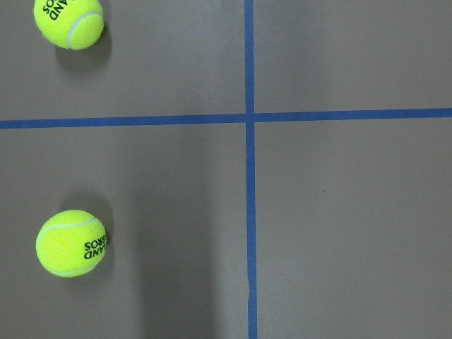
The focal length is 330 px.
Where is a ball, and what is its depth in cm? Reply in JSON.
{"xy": [71, 240], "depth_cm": 32.0}
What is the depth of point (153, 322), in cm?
37.5
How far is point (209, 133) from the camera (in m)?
0.376
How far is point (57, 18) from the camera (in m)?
0.327
